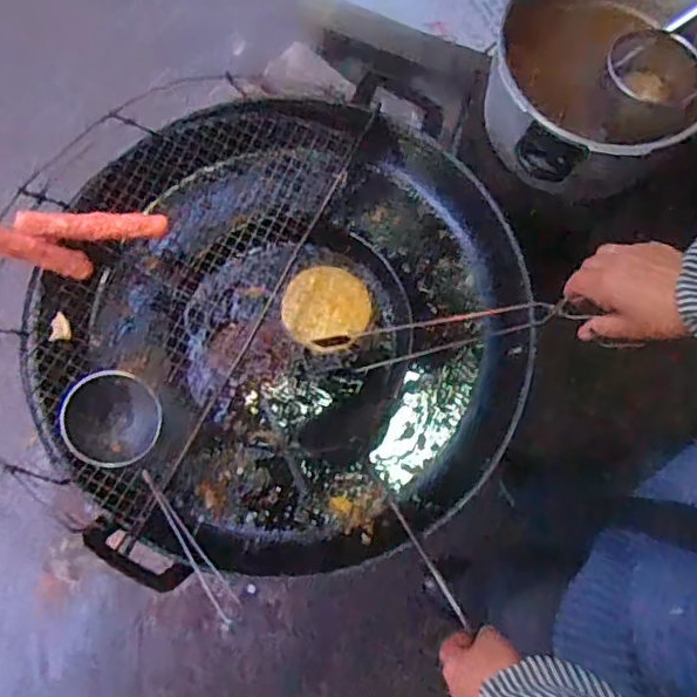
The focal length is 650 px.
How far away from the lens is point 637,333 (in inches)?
21.64

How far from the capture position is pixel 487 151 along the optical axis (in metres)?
0.91

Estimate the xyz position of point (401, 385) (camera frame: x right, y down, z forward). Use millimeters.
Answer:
(63, 45, 779)

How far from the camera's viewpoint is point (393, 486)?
2.432ft

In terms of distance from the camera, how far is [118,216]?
2.393 ft

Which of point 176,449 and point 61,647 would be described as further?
point 61,647

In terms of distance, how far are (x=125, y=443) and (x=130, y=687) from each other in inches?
28.72

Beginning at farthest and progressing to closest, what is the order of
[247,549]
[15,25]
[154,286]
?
[15,25] > [154,286] > [247,549]

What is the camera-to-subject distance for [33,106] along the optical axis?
1570mm

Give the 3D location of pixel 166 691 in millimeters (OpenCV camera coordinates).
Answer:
(-338, 639, 1218)

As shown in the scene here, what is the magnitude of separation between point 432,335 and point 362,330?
8.7 cm

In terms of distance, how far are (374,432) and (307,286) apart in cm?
20.0

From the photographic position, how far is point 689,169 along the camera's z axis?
837 millimetres

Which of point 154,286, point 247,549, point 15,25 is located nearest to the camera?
point 247,549

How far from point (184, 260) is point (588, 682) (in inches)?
23.78

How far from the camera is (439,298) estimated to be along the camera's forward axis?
789 millimetres

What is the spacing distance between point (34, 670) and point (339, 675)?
0.56 metres

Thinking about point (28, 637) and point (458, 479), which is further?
point (28, 637)

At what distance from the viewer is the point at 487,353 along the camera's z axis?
2.451ft

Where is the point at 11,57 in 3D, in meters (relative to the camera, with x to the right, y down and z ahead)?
(-0.779, -0.671, 1.502)

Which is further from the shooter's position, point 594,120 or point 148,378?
point 594,120

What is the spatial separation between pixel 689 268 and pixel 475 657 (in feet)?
1.21

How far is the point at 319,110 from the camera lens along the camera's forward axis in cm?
78.3
